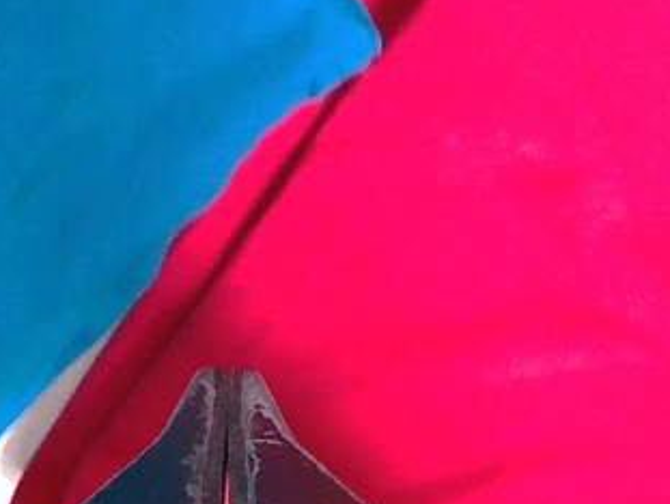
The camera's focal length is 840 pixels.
Need the closer of point <625, 423> and point <186, 16> to the camera.
point <186, 16>
How far back from the lens is point <548, 414>, in millimeters? Number only.
218
Point <571, 272> and point <548, 414>: distance, in millimeters? Number only.
37
Estimate the camera's range to point <571, 272>. I need it in millimeters. Number only.
211
does point <151, 100> sit further than 76 mm away from the lens
True or false?
true
